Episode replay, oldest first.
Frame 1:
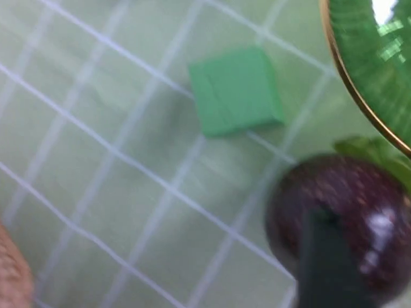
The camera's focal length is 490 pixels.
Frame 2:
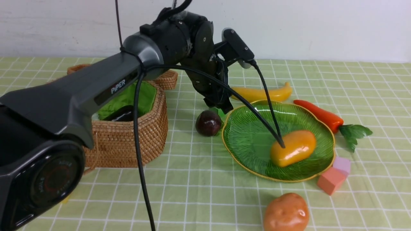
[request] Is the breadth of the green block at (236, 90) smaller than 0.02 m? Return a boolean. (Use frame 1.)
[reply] false
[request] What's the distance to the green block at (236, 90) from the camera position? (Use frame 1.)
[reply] 0.22 m
